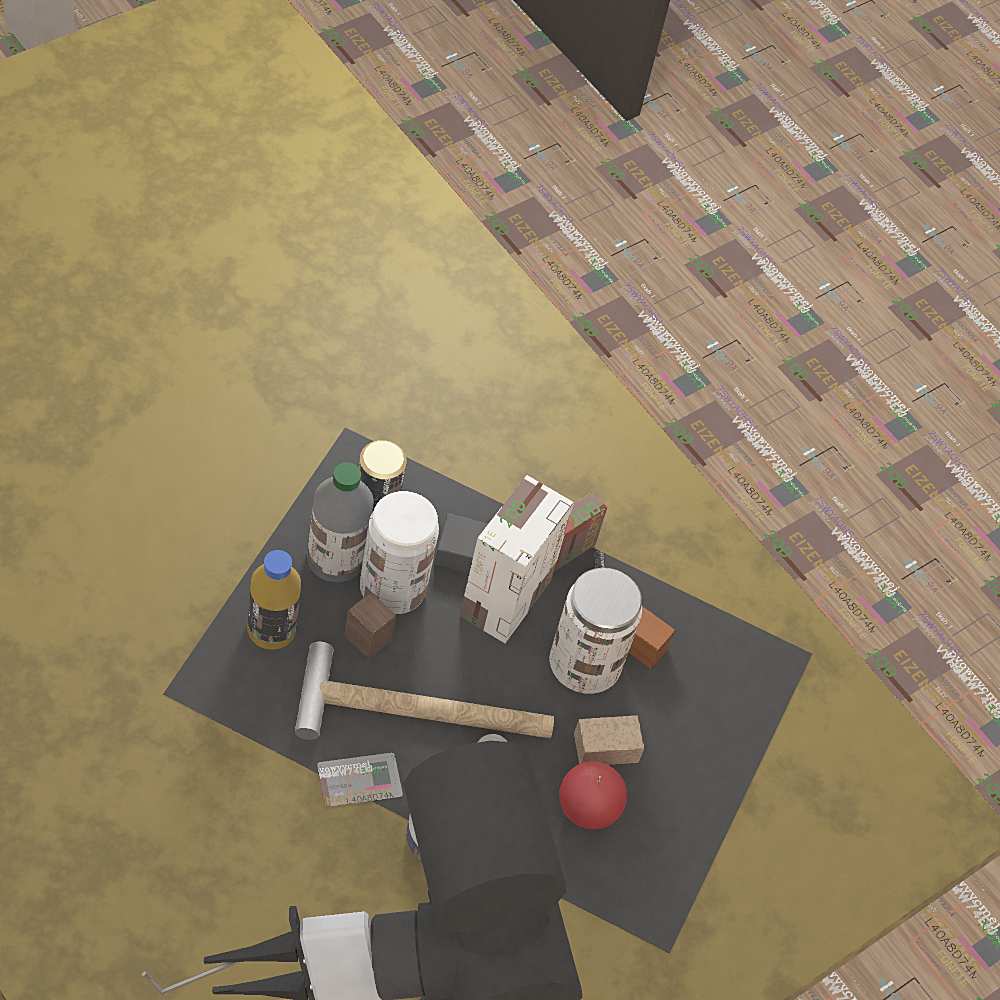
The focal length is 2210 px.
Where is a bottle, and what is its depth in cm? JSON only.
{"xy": [339, 525], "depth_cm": 244.5}
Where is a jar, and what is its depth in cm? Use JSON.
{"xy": [596, 630], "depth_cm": 239.3}
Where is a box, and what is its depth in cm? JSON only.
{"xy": [609, 740], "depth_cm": 243.5}
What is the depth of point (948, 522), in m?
3.628
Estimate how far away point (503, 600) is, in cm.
246.4
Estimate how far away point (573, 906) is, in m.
2.360
